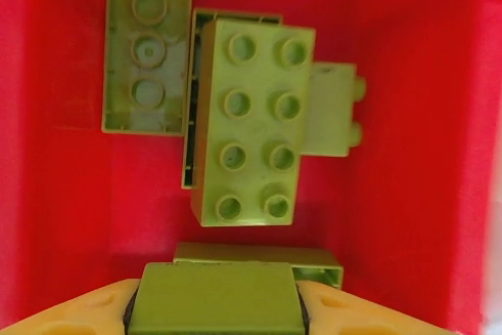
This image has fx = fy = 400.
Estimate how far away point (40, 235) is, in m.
0.105
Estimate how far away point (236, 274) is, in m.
0.081
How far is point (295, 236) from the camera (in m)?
0.169
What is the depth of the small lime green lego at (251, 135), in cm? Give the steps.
Physical size ≈ 6.2 cm
Edges: (245, 224), (259, 24)
Size in the image = √((259 - 245)² + (224 - 24)²) = 200 px
Distance = focal length × physical size / size in the image = 400 × 6.2 / 200 = 12.4 cm
